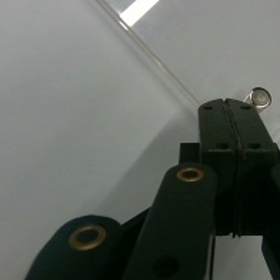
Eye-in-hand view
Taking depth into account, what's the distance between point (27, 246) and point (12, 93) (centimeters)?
roughly 4.9 centimeters
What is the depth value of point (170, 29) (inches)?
About 4.9 inches.
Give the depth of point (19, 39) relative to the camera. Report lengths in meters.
Looks like 0.116 meters.
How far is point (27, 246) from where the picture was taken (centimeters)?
It's roughly 9.7 centimeters from the lens.
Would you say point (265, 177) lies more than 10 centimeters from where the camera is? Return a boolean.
false
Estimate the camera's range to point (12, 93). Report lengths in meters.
Depth: 0.111 meters.
